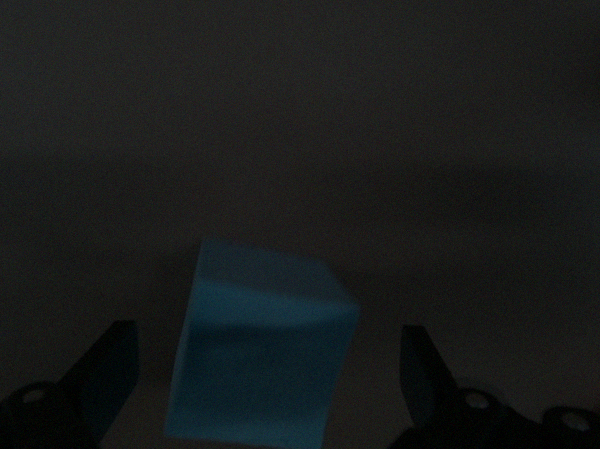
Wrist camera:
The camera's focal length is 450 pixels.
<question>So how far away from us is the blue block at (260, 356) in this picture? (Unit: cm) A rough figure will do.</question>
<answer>16cm.</answer>
